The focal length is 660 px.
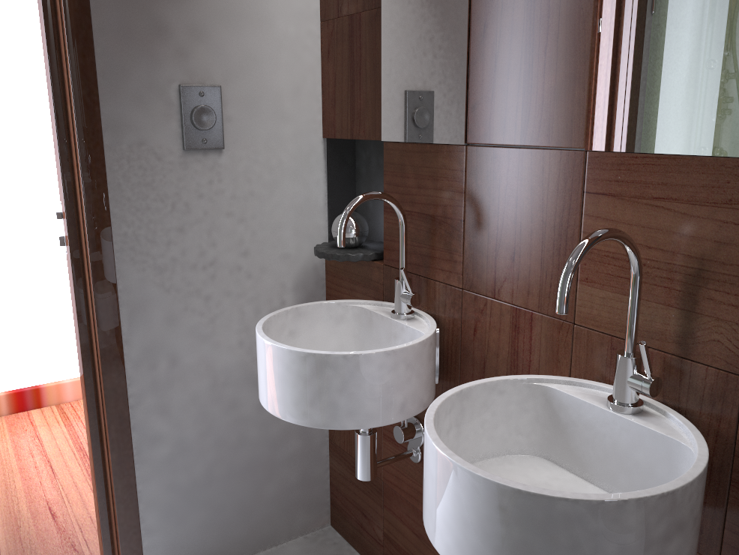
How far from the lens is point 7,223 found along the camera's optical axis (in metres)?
2.94

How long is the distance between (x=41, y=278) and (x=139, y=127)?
173cm

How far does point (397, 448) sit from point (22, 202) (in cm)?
214

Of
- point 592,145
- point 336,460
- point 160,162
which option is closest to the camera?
point 592,145

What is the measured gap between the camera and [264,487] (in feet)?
6.74

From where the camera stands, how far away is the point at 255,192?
6.08 ft

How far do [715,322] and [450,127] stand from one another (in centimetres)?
69

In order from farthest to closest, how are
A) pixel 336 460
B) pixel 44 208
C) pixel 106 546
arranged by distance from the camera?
pixel 44 208 > pixel 336 460 > pixel 106 546

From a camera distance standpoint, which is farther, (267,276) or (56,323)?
(56,323)

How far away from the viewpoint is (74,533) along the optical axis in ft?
7.18

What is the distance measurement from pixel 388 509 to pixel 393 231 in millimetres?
805

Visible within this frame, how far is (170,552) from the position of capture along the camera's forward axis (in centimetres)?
192

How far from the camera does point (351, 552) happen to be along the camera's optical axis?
2091mm

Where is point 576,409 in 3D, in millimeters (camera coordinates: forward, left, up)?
(1152, -360, -230)

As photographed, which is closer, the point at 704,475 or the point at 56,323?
the point at 704,475

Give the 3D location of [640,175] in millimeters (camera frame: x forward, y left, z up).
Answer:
(1080, -441, 165)

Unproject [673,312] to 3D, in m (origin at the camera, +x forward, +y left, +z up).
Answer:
(1.06, -0.49, -0.06)

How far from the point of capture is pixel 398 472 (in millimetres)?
1819

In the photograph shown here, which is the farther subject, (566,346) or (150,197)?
(150,197)

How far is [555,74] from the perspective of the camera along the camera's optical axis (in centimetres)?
120

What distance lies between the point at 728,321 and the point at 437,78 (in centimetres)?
79

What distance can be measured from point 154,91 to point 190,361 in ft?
2.36

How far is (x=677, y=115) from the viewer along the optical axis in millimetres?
1009
